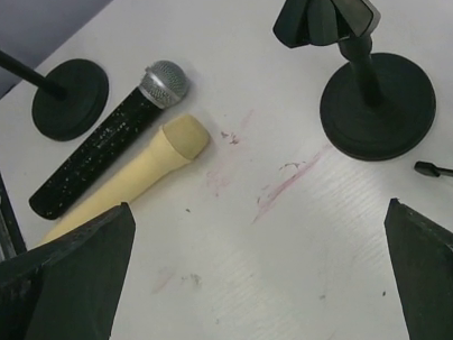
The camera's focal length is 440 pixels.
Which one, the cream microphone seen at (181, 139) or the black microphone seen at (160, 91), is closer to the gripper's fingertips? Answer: the cream microphone
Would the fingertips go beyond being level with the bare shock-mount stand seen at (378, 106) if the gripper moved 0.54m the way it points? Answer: yes
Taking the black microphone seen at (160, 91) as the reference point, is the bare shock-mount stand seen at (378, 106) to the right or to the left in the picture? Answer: right
